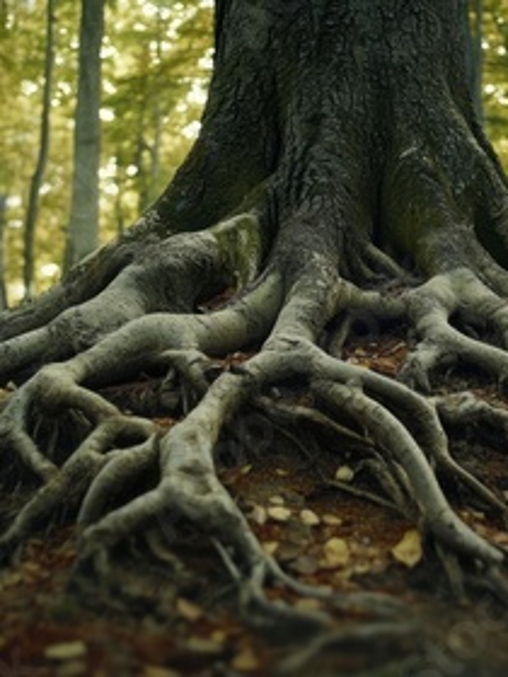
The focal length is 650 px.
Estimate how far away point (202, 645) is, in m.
1.791
